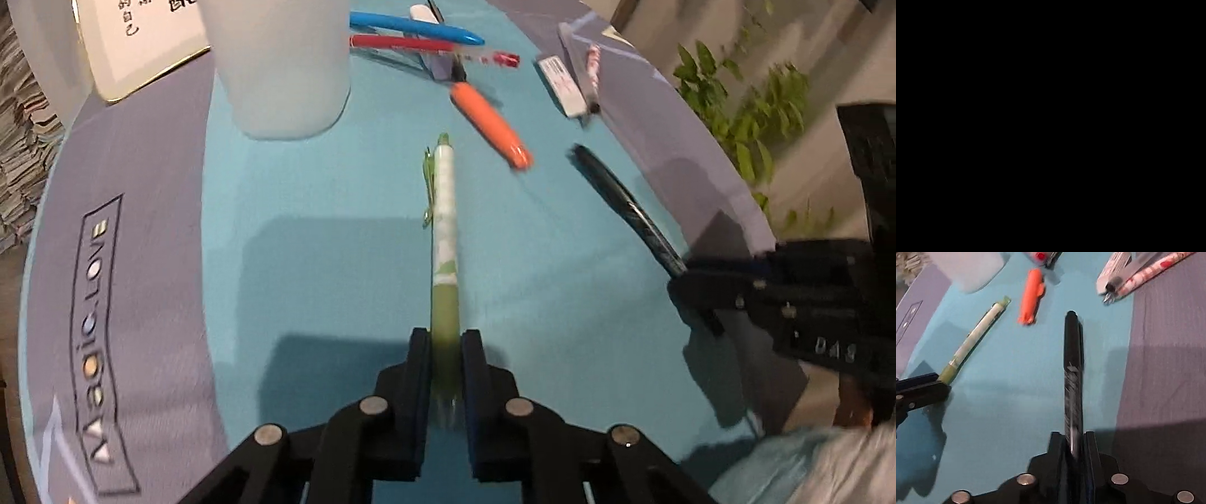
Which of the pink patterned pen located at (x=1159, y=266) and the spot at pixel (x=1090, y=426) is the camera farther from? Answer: the pink patterned pen located at (x=1159, y=266)
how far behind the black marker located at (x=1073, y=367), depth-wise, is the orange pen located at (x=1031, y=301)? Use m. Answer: about 0.04 m
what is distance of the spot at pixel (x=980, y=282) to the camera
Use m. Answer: about 0.23 m
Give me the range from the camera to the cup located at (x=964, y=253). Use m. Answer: about 0.19 m
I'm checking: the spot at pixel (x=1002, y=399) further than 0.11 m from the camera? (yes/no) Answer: yes
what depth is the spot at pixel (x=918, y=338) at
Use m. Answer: about 0.24 m
